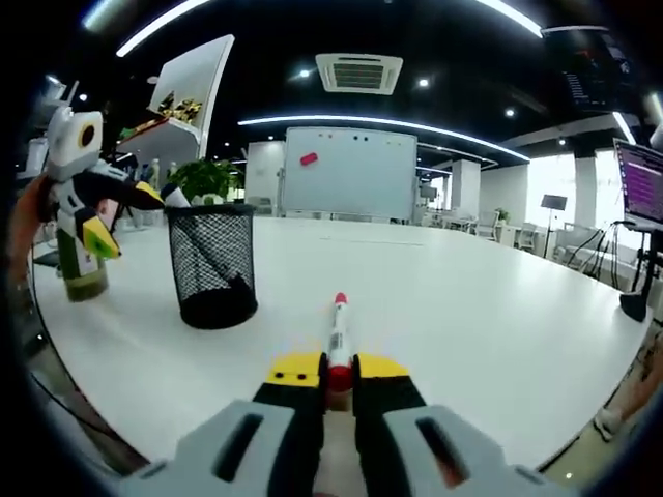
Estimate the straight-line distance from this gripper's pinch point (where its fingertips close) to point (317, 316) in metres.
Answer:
0.07

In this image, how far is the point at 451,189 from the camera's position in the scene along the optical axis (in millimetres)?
5841

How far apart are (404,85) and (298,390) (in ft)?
12.70

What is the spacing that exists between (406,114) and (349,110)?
1.14 metres

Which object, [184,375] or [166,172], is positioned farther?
[166,172]

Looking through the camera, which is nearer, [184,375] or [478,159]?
[184,375]

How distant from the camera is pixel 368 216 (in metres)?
1.48

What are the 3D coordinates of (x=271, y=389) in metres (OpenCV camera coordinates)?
(-0.026, 0.051, 0.064)

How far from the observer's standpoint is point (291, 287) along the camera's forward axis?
253 millimetres

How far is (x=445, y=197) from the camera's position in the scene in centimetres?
580.6

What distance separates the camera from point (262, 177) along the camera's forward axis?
4.78 m

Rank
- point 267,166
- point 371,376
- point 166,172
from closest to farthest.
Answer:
point 371,376 → point 166,172 → point 267,166

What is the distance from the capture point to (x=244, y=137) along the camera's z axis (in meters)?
4.60

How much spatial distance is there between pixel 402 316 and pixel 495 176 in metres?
7.22

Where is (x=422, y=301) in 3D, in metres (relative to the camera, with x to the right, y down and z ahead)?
(0.088, 0.059, 0.228)

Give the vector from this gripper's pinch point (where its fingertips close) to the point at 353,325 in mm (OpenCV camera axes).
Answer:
(-2, 10, 51)

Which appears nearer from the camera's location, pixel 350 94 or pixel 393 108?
pixel 350 94

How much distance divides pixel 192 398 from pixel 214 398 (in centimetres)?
1.5

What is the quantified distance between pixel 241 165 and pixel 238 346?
573.1cm

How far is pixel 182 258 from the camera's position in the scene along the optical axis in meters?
0.13

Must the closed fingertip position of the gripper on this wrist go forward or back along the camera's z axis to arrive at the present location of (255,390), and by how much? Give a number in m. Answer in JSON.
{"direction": "back", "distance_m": 0.031}

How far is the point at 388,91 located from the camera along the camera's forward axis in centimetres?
237.7

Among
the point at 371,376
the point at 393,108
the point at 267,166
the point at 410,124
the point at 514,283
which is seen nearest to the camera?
the point at 371,376

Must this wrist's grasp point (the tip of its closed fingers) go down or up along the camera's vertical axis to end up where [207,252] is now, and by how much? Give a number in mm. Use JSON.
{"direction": "up", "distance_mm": 53}

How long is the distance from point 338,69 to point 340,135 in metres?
1.46

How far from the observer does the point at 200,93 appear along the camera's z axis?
892mm

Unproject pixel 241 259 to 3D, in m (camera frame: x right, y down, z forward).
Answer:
(-0.081, 0.009, 0.162)
